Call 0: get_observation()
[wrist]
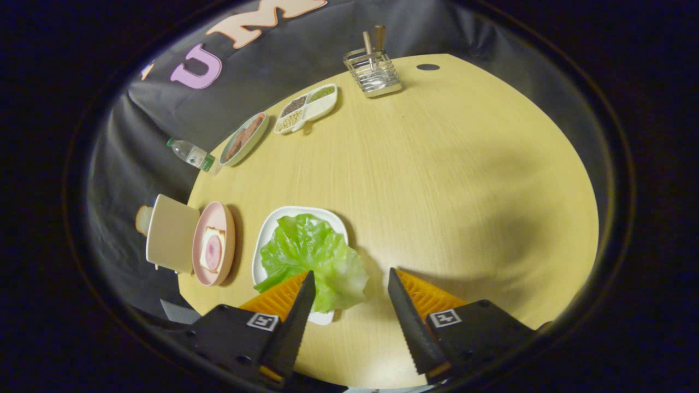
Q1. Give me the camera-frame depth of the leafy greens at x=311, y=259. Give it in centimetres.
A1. 17.2

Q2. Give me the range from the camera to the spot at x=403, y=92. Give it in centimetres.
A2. 27.5

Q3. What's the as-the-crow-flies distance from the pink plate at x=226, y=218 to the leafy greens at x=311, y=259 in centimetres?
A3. 21.3

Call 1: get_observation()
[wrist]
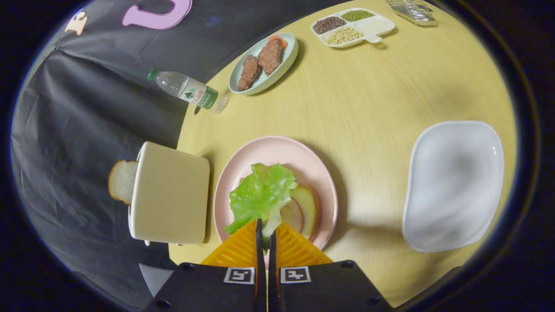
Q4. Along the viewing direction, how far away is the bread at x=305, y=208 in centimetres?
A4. 18.0

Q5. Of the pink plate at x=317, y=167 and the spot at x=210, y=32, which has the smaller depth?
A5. pink plate at x=317, y=167

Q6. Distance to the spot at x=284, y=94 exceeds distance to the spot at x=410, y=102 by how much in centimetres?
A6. 14.8

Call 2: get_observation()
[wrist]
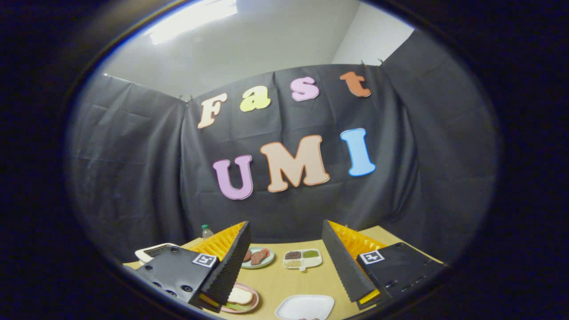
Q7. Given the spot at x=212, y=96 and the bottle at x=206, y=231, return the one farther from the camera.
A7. spot at x=212, y=96

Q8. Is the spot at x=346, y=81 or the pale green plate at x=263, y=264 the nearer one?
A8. pale green plate at x=263, y=264

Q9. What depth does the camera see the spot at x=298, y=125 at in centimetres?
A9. 89.2

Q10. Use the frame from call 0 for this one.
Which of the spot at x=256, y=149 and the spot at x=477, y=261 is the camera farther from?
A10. spot at x=256, y=149

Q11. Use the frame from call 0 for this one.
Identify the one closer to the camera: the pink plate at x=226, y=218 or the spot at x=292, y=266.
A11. spot at x=292, y=266

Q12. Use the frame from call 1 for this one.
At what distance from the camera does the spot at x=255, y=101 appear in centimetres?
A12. 35.7

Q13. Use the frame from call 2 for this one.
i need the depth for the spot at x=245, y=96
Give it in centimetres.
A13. 100.0

